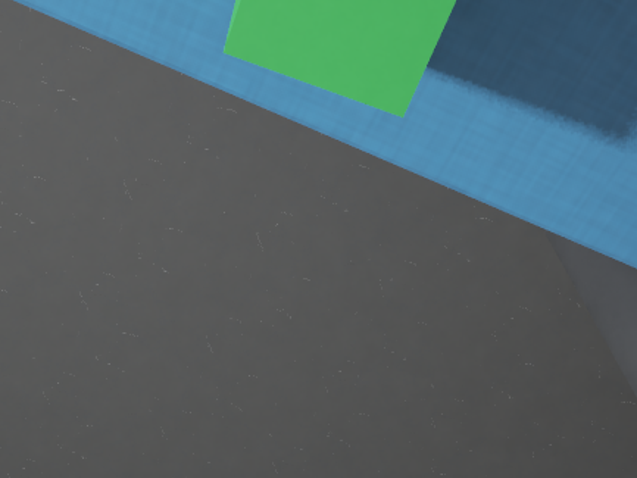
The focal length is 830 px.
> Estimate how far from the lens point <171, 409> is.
148 cm
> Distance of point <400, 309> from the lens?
139 cm
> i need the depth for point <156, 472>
155 cm
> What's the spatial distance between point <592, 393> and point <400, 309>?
40 cm
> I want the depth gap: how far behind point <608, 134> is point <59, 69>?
91 cm
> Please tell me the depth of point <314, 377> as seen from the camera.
145 cm
